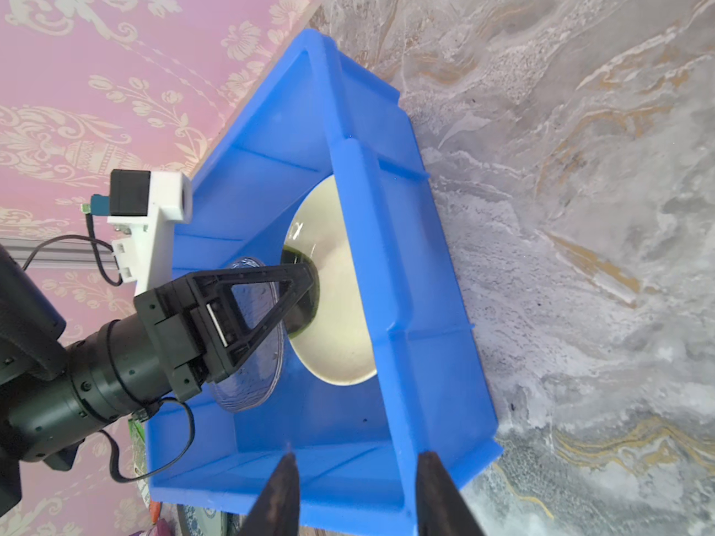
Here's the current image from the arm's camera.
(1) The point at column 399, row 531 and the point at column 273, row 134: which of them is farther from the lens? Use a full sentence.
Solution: Of the point at column 399, row 531 and the point at column 273, row 134, the one with the larger depth is the point at column 273, row 134.
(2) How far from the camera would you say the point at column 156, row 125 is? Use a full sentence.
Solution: Seen from the camera, the point at column 156, row 125 lies at a depth of 50.8 centimetres.
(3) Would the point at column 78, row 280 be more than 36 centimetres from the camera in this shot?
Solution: yes
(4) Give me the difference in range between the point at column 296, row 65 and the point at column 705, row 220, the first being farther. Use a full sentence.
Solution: The point at column 296, row 65 is more remote from the camera than the point at column 705, row 220 by 5.8 centimetres.
